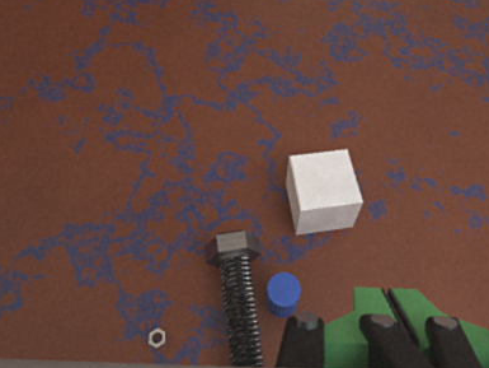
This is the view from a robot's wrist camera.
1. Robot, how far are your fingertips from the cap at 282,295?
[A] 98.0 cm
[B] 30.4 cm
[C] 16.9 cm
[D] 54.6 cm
C
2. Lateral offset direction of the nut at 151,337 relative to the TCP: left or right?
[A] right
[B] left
B
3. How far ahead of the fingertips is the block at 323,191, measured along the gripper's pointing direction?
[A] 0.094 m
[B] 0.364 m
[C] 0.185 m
C
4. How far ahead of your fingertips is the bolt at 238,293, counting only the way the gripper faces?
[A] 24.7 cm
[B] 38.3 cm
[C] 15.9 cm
C
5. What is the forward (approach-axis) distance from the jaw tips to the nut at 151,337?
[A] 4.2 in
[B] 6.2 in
B
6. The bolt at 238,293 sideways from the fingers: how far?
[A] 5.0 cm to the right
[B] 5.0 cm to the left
B
